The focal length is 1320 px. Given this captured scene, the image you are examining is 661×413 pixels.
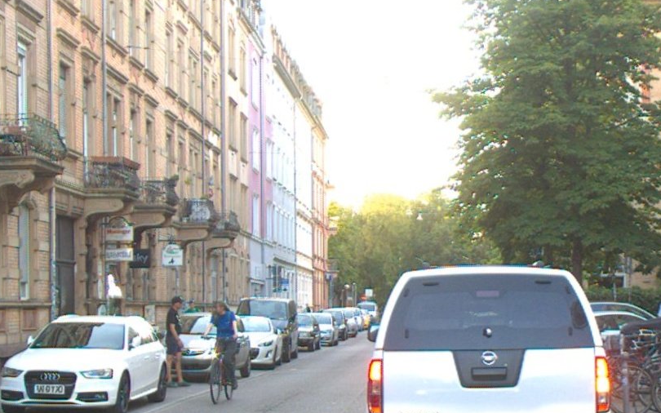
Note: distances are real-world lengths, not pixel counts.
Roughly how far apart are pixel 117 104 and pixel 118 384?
2204 cm

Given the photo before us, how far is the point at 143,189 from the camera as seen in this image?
142 ft

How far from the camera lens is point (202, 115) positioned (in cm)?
5478

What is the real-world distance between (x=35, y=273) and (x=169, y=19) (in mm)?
18331

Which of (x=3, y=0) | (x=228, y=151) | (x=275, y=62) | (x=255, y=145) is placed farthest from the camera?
(x=275, y=62)

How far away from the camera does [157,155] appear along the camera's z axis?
45626 mm

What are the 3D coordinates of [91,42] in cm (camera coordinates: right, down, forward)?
(-652, -427, 3729)

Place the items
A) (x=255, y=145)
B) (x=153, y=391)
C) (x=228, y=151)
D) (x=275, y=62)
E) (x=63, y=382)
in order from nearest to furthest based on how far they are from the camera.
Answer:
(x=63, y=382), (x=153, y=391), (x=228, y=151), (x=255, y=145), (x=275, y=62)

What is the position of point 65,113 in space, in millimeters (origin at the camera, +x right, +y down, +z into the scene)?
(-6842, -2292, 35094)

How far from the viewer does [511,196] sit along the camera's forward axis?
113 ft

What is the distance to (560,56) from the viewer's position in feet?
112

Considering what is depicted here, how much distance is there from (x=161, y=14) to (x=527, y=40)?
1544 cm

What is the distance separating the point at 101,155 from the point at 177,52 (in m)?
12.5

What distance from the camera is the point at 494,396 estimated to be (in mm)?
8932

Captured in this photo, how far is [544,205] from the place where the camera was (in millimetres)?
34850

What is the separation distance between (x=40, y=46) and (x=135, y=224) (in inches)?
406

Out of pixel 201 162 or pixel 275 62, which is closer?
pixel 201 162

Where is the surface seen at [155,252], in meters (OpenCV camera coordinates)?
(-5.89, 1.51, 45.23)

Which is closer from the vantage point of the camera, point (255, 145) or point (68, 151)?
point (68, 151)

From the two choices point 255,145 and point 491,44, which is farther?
point 255,145

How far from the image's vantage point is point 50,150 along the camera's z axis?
28.7 metres

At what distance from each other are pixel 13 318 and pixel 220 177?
29757mm

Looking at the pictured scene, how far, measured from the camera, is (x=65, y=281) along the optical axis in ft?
114
